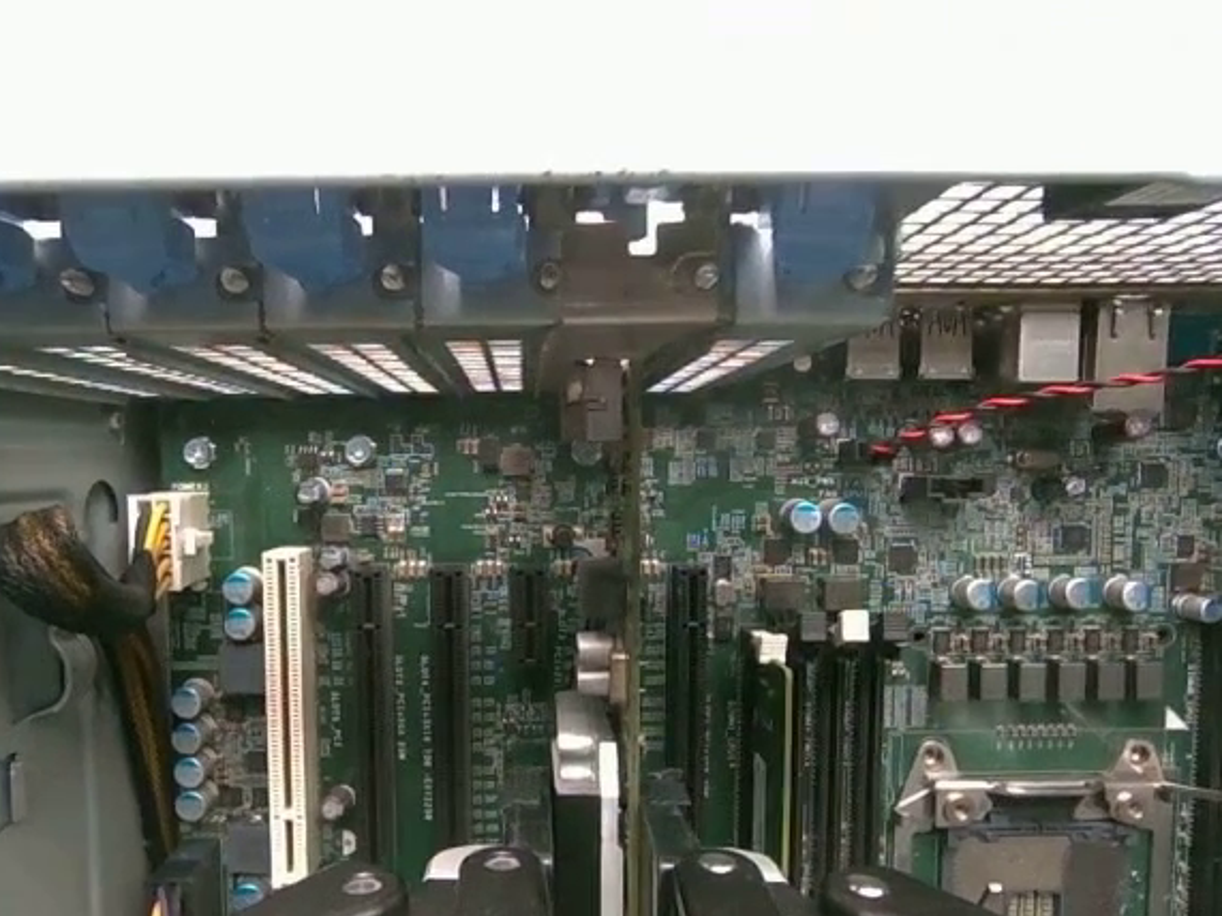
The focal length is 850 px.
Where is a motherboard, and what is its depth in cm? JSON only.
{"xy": [919, 658], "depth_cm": 22.2}
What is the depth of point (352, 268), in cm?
10.4
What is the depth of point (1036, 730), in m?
0.223
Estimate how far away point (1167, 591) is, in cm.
22.2
